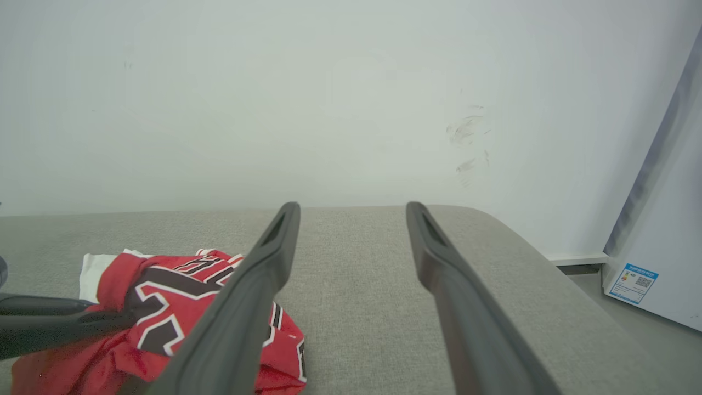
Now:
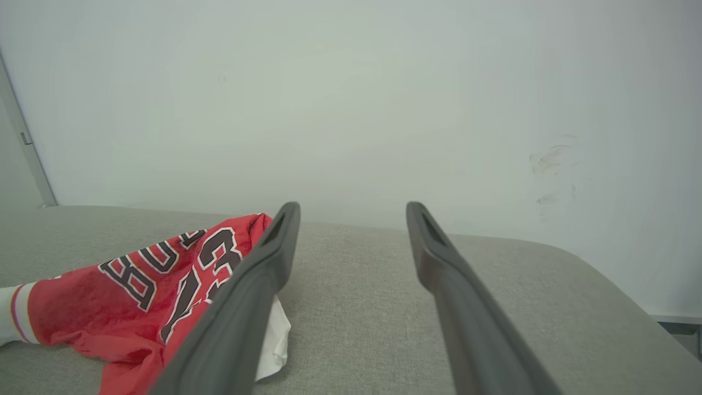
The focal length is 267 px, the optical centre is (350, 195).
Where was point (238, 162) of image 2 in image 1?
[156, 154]
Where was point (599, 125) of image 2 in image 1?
[503, 95]
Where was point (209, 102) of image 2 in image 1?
[113, 90]
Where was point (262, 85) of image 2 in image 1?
[172, 69]
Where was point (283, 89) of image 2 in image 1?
[196, 72]
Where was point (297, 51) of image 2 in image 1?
[206, 30]
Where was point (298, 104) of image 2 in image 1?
[215, 87]
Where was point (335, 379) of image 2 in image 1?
hidden
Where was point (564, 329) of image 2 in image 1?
hidden
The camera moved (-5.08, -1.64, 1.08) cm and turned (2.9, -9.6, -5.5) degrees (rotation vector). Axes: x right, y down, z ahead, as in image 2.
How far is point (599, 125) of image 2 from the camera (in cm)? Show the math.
Same point in image 1: (503, 95)
Lens distortion: too large to triangulate
Estimated depth ≈ 53.8 cm
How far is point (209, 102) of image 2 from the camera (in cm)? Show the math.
Same point in image 1: (113, 90)
Lens distortion: too large to triangulate
Estimated depth ≈ 62.4 cm
